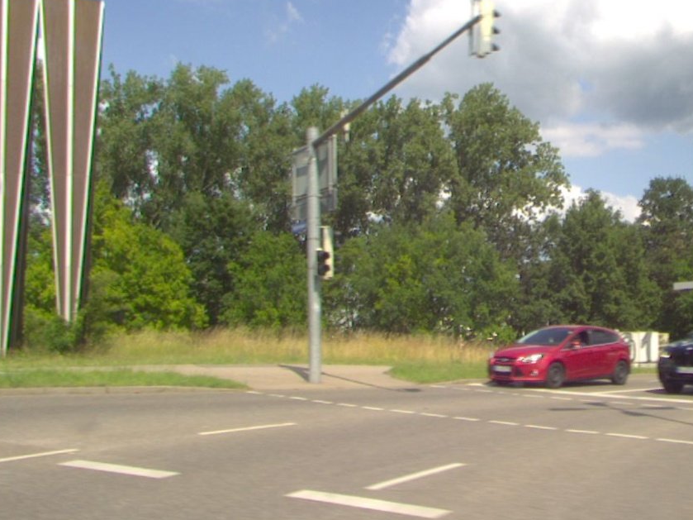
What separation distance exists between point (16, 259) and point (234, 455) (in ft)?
73.6

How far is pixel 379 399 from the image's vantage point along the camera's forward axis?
14.9 meters

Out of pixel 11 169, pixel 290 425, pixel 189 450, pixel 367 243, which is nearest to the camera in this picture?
pixel 189 450

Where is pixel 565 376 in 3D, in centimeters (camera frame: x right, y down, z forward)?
(502, 256, 1806)

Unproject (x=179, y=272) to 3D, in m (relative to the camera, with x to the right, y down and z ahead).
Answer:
(-12.05, 0.95, 63.37)

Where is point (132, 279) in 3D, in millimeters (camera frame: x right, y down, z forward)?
(-14496, 1409, 59890)

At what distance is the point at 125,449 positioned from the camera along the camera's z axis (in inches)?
367

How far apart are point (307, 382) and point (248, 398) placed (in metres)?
3.51

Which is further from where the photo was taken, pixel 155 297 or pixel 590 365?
pixel 155 297

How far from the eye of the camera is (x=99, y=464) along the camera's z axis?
8.45m

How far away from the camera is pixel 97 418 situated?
11991mm

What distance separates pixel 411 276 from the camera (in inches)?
2504

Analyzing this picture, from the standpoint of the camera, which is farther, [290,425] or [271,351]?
[271,351]

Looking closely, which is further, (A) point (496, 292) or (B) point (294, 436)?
(A) point (496, 292)

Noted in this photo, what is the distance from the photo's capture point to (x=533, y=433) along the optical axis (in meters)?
10.2

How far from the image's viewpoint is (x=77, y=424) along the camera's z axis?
448 inches

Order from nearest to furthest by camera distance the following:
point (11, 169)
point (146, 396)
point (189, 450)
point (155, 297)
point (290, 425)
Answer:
point (189, 450) < point (290, 425) < point (146, 396) < point (11, 169) < point (155, 297)

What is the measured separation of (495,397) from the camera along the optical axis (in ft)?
51.3

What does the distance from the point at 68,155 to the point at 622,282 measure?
46.0 meters

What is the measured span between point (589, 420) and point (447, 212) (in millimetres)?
56505

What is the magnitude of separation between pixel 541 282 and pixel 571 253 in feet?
11.0

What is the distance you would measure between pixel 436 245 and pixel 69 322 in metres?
38.8

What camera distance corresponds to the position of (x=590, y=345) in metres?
19.0
